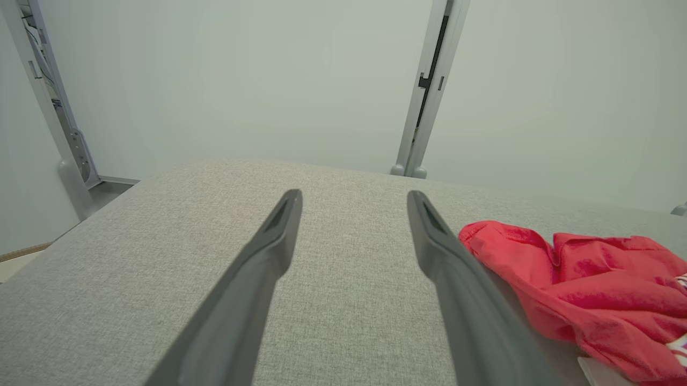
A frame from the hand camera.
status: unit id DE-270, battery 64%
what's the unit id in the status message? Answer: the unit id is DE-270.
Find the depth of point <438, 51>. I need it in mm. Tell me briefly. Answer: Around 638 millimeters.
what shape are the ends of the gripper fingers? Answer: narrow with rounded tips
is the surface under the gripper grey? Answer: yes, the surface is grey.
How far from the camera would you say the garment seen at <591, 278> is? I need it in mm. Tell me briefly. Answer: Estimated at 217 millimeters.
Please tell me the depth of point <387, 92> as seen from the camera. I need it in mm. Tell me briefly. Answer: 678 millimeters, roughly.
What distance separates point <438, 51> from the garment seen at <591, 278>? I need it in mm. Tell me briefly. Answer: Estimated: 587 millimeters.
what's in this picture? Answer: a gripper's two grey fingers reach over a grey fabric-like surface with a crumpled red cloth item on the right and pale panels behind.
